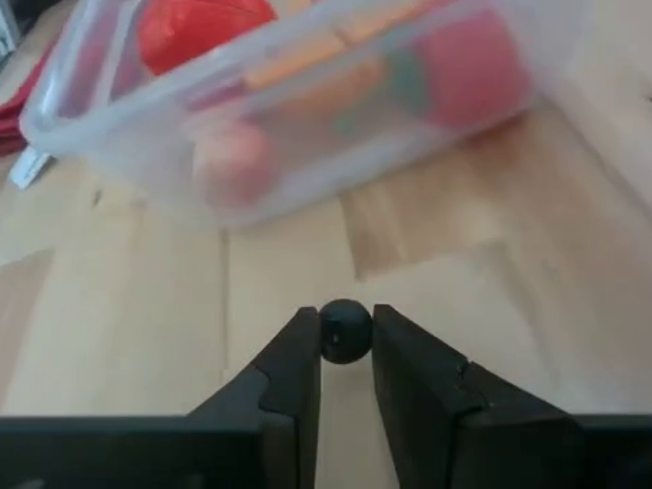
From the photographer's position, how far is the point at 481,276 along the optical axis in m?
0.12

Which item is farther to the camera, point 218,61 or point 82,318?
point 82,318

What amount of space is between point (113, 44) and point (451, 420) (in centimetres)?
18.3

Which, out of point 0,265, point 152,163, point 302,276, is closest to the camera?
point 152,163

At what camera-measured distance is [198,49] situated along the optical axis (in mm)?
170

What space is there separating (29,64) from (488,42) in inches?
18.42

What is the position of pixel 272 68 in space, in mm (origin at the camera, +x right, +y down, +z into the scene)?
(-13, -41, 102)

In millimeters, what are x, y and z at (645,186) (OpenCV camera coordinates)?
(87, -16, 123)

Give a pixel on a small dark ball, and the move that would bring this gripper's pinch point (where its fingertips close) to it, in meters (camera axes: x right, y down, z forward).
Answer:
(344,328), offset (-0.001, 0.000, -0.007)

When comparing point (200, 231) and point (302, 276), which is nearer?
point (302, 276)

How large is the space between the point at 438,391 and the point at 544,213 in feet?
0.27

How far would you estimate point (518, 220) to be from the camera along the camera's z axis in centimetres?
13.0

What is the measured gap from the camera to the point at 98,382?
14.6cm

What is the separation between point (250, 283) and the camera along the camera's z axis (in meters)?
0.15

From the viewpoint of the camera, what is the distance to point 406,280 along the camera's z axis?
130 mm

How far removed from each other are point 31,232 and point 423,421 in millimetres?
229

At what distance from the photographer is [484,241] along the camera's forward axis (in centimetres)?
13.0

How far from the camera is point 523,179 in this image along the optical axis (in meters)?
0.14
